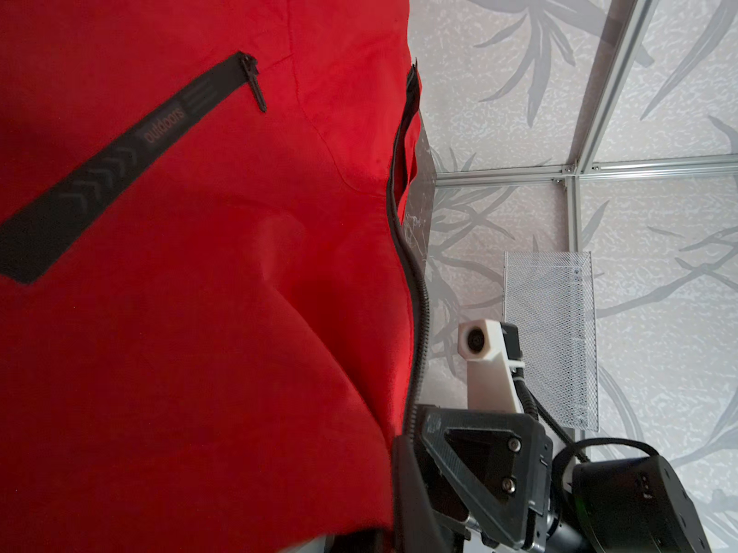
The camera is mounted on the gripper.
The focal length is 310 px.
Judging by eye, point (562, 523) is 20.0 cm from the camera.
Seen from the camera, point (421, 235) lies at a depth of 76.8 cm.
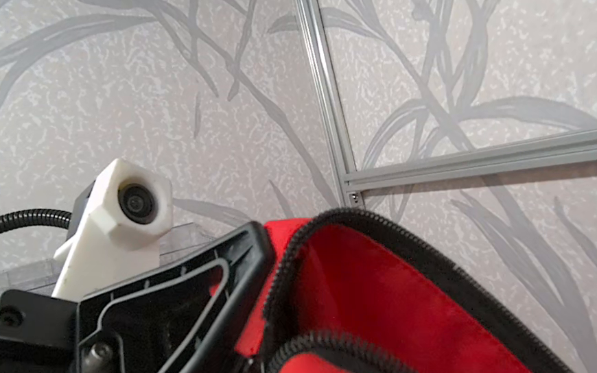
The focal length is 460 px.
Judging by eye, point (259, 9) is 85.2 cm from the camera.
Seen from the camera, point (436, 67) lies at a depth of 67.2 cm.
